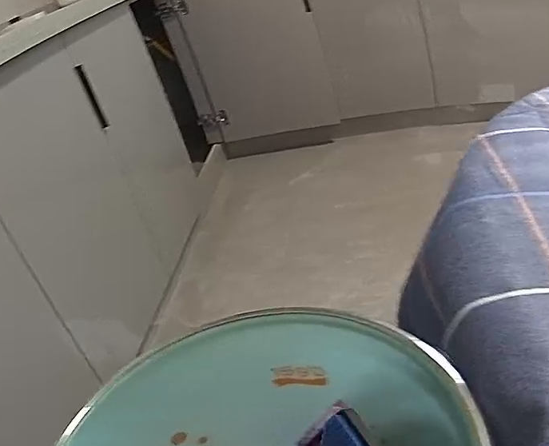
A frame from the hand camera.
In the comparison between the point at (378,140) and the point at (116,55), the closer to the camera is the point at (116,55).
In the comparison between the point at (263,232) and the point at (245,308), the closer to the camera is the point at (245,308).
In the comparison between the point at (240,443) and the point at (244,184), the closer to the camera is the point at (240,443).
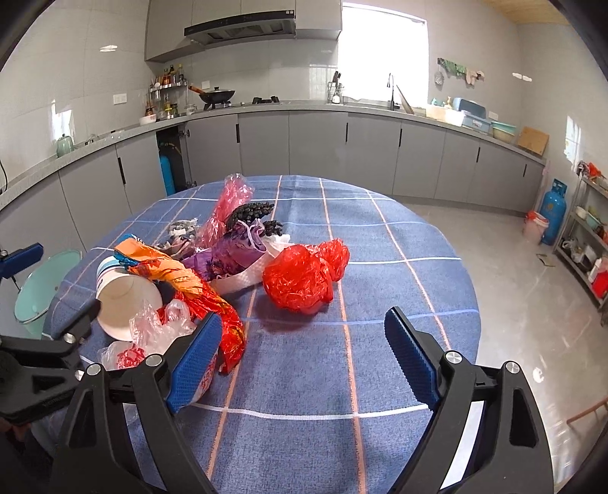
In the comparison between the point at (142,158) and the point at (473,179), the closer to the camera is the point at (142,158).
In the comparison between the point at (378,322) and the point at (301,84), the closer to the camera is the point at (378,322).
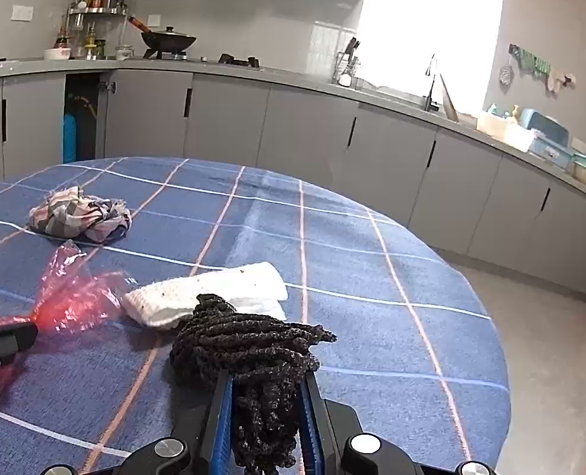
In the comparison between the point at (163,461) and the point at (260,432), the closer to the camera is the point at (163,461).
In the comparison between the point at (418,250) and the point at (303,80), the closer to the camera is the point at (418,250).
